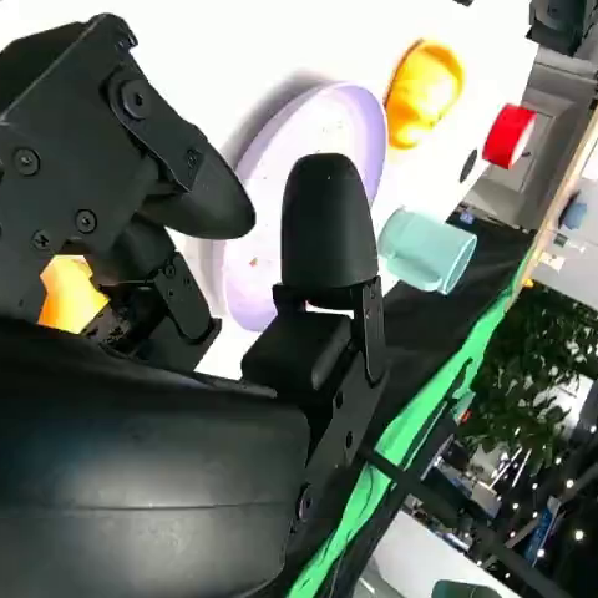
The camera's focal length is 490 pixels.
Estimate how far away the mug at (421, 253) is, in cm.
58.4
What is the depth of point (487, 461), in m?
4.37
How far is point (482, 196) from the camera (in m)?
2.39
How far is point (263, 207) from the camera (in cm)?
33.6
